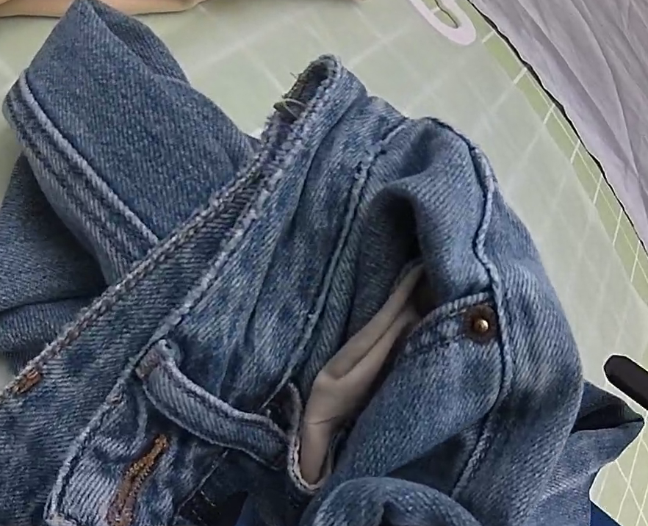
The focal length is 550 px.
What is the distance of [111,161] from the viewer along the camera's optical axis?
0.14 metres

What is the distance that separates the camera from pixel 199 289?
12.6 centimetres

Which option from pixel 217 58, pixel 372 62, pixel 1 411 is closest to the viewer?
pixel 1 411

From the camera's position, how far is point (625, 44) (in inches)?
14.70

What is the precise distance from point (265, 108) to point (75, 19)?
9.9cm

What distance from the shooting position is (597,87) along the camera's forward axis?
405 mm

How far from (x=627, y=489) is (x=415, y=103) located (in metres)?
0.30

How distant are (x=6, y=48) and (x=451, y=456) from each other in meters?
0.20

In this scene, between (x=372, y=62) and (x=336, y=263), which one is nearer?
(x=336, y=263)

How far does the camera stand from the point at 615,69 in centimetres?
39.1

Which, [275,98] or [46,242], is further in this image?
[275,98]

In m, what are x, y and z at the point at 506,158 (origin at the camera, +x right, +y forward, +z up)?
(0.114, 0.331, 0.069)

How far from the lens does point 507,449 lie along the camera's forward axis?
0.12m

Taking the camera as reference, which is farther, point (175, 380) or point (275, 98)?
point (275, 98)

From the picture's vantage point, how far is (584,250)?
14.28 inches

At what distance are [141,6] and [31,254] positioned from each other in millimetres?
119

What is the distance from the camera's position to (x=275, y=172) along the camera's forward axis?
0.14 m

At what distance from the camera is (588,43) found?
1.264 feet

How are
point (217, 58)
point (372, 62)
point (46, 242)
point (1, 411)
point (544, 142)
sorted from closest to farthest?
point (1, 411)
point (46, 242)
point (217, 58)
point (372, 62)
point (544, 142)

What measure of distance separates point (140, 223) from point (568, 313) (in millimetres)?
281

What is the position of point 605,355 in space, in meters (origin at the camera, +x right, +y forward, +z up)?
(0.198, 0.347, -0.057)

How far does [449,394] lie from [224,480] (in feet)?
0.20

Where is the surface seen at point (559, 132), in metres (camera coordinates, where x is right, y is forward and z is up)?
(0.181, 0.395, 0.108)
